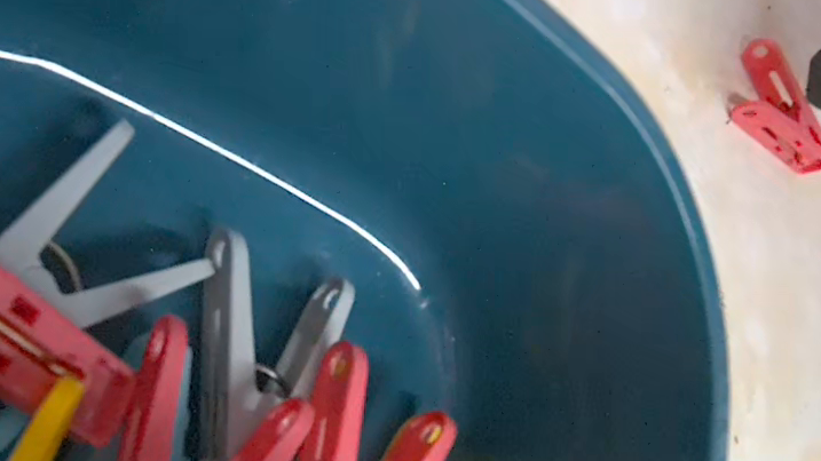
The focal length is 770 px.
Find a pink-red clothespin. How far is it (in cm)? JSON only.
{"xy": [773, 118], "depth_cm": 27.8}
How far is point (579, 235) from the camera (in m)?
0.150
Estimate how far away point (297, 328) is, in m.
0.160
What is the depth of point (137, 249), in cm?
14.2
